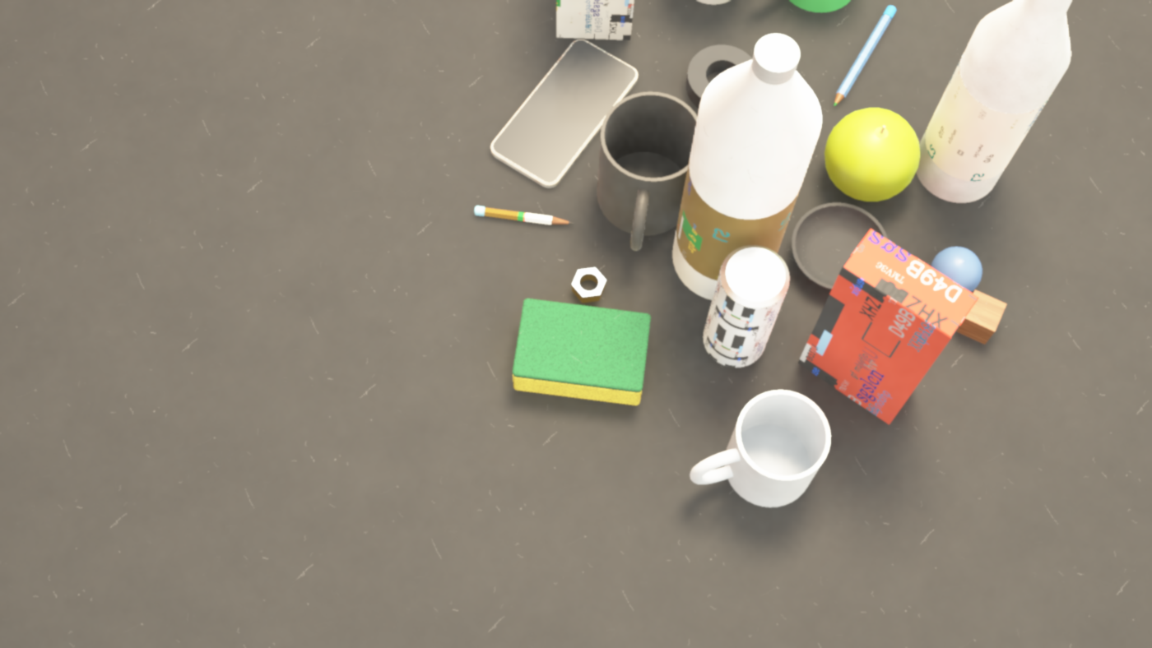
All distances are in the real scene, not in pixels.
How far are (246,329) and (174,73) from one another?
0.885ft

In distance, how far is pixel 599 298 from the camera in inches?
46.00

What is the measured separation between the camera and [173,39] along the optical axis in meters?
1.270

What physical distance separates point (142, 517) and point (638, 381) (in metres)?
0.412

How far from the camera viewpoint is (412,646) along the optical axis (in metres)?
1.058

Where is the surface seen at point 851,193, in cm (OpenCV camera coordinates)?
(23.9, -11.3, 118.4)

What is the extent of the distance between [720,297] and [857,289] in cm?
11.3

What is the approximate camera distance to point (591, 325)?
1.125m

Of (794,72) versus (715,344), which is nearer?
(794,72)

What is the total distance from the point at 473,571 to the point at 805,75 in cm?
55.1

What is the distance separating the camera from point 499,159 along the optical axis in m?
1.223

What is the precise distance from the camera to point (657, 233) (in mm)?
1200

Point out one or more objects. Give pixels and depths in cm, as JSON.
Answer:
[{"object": "cube", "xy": [982, 318], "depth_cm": 114.3}, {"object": "bowl", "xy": [830, 239], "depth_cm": 119.6}]

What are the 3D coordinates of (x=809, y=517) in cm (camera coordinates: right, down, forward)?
(18.9, 15.7, 110.3)

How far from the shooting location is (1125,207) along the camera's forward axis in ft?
3.998

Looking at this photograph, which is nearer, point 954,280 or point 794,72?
point 794,72

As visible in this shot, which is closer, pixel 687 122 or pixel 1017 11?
pixel 1017 11

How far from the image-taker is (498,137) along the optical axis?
1.226m
